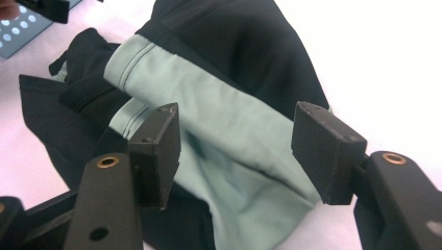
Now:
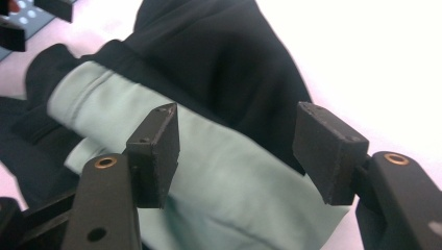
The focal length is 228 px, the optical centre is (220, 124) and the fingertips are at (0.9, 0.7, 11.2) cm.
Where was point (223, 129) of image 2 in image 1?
[245, 95]
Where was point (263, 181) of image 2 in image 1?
[279, 137]
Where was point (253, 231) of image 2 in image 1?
[275, 173]
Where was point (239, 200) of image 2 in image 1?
[262, 148]
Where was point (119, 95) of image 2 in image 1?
[162, 62]
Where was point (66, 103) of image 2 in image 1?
[120, 67]
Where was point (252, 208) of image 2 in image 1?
[273, 155]
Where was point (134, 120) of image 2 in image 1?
[176, 82]
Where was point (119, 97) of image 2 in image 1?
[162, 64]
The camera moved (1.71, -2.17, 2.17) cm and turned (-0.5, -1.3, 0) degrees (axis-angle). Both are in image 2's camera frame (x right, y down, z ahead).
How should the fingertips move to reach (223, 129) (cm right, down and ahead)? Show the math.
In image 1: (245, 95)
Lens distortion: small
Corrected for the turn = (245, 95) rotated by (0.5, 1.3, 0) degrees = (250, 93)
Shift in y = 93 - 129 = -36 px
Pixels from centre = 93 - 124 = -31 px
Depth = (focal length × move down - pixels from centre × move ahead) / shift = (228 × (-2.17) - (-31) × 2.17) / (-36) = (-494.76 - (-67.27)) / (-36) = -427.49 / (-36) = 11.9 cm
Right of the camera = (x - centre x) × depth / focal length = (223 - 220) × 11.9 / 228 = 0.2 cm
Down from the camera = (y - centre y) × depth / focal length = (129 - 124) × 11.9 / 228 = 0.3 cm
Offset = (right, down, depth) - fingertips = (0.2, 0.3, 11.9) - (0.9, 0.7, 11.2) = (-0.7, -0.4, 0.7) cm
Between the fingers? maybe
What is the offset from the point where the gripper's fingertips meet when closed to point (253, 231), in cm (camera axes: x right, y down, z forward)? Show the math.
In image 1: (275, 173)
Lens distortion: small
Corrected for the turn = (275, 173) rotated by (0.5, 1.3, 0) degrees = (280, 171)
Shift in y = 171 - 231 = -60 px
Pixels from centre = 171 - 124 = 47 px
Depth = (focal length × move down - pixels from centre × move ahead) / shift = (228 × (-2.17) - 47 × 2.17) / (-60) = (-494.76 - 101.99) / (-60) = -596.75 / (-60) = 9.9 cm
Right of the camera = (x - centre x) × depth / focal length = (253 - 220) × 9.9 / 228 = 1.4 cm
Down from the camera = (y - centre y) × depth / focal length = (231 - 124) × 9.9 / 228 = 4.6 cm
Offset = (right, down, depth) - fingertips = (1.4, 4.6, 9.9) - (0.9, 0.7, 11.2) = (0.5, 3.9, -1.3) cm
Between the fingers? no
